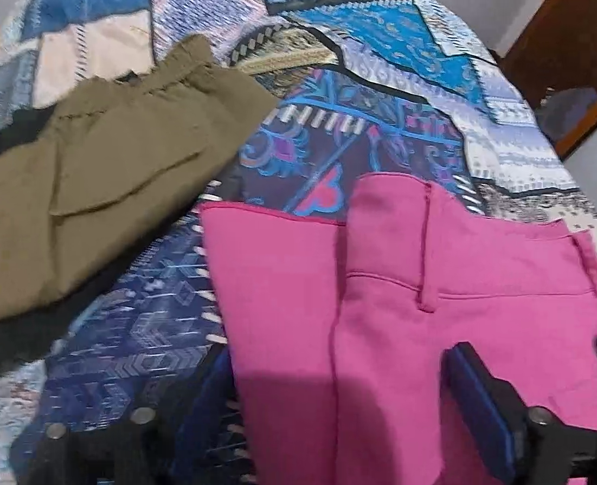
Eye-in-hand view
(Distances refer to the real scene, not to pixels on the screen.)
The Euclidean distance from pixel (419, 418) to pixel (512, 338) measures 0.066 m.
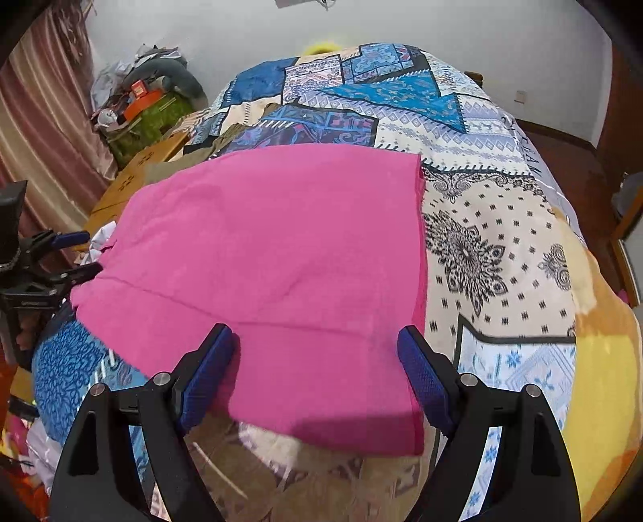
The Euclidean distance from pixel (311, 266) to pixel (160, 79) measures 1.835 m.
